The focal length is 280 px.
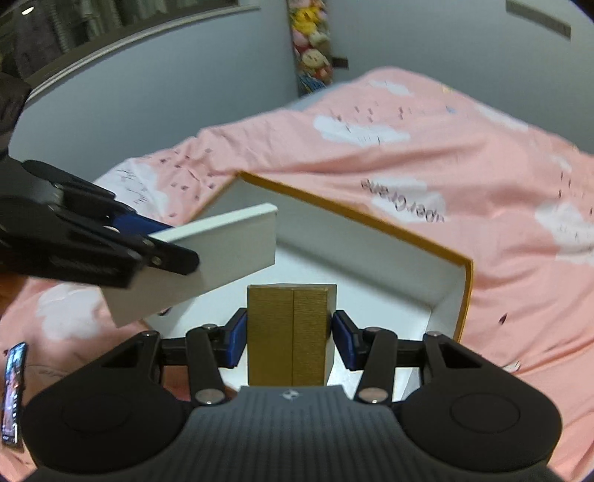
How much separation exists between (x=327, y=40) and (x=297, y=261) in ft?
6.092

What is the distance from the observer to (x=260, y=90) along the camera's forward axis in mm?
1609

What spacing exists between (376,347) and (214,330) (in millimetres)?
60

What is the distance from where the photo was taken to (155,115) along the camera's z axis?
1168mm

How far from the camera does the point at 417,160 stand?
0.441 m

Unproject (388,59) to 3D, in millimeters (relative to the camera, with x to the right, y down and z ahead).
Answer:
(629, -1259, 1439)

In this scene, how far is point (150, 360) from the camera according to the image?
0.068m

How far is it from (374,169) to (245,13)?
1541 millimetres

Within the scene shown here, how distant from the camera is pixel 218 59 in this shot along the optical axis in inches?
49.90

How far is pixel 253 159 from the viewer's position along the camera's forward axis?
540mm

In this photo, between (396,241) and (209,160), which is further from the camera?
(209,160)

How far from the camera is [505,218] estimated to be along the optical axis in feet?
1.171

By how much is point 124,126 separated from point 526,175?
58.85 inches

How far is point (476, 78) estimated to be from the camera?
114.7 centimetres

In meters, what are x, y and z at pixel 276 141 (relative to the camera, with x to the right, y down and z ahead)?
(-0.035, -0.223, 0.539)

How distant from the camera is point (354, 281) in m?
0.368

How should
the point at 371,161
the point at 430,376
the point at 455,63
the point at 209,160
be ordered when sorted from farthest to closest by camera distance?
the point at 455,63 → the point at 209,160 → the point at 371,161 → the point at 430,376

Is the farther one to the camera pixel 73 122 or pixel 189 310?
pixel 73 122

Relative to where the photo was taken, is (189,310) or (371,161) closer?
(189,310)

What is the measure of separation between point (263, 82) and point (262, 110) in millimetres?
199

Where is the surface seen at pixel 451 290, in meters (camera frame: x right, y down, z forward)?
(0.179, 0.045, 0.278)

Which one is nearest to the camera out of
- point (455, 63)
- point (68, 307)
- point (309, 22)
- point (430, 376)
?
point (430, 376)

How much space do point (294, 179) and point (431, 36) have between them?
1.568m
